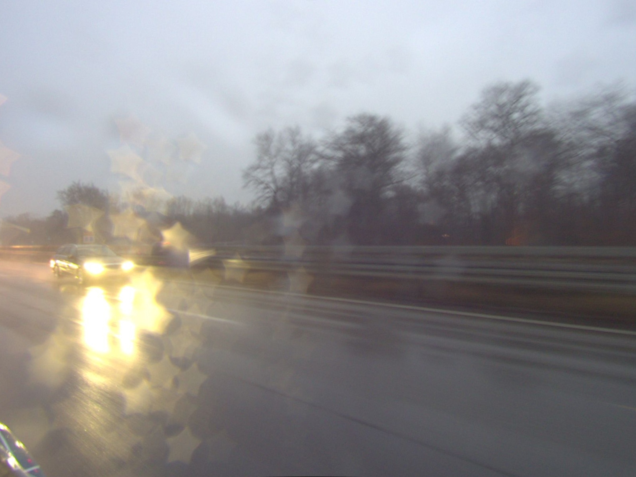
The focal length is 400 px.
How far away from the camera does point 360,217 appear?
50498 mm

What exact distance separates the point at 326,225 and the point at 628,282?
3660 centimetres

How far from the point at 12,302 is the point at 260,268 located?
7152 mm

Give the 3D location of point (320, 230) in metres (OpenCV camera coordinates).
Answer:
(0.22, -0.85, 44.31)

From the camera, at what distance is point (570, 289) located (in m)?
8.64

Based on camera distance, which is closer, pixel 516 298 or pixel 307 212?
pixel 516 298

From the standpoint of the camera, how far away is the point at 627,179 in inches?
1169

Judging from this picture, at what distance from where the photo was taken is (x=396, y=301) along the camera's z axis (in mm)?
9924

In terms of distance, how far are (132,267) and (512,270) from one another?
18502 mm

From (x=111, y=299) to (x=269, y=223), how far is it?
192 feet

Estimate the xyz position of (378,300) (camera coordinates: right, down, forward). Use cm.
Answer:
(156, 155, 1024)

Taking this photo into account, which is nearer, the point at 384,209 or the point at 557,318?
the point at 557,318

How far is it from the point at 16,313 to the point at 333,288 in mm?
7661

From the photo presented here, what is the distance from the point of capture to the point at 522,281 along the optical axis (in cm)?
864

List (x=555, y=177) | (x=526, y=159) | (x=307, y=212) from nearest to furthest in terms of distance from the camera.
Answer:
(x=526, y=159), (x=555, y=177), (x=307, y=212)

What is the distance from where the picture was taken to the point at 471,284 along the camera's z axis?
31.1 ft

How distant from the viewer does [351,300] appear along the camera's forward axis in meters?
10.7

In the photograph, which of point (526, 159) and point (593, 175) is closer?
point (593, 175)

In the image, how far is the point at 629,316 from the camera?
6990 mm

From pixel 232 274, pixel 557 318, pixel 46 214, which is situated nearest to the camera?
pixel 46 214

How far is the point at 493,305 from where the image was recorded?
8472mm

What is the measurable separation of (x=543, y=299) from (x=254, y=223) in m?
61.6

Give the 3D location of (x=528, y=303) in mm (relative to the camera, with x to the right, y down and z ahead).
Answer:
(4292, 1290, 8142)
